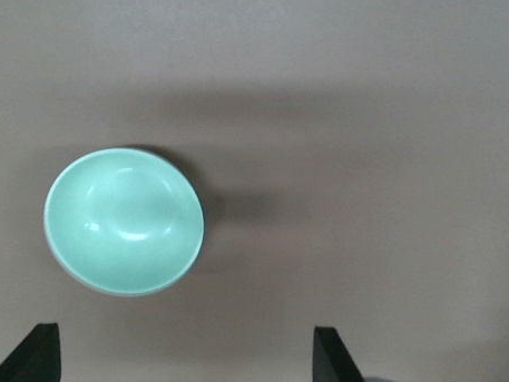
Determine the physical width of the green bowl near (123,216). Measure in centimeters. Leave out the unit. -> 13.7
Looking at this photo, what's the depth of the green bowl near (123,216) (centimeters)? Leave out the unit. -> 41.2
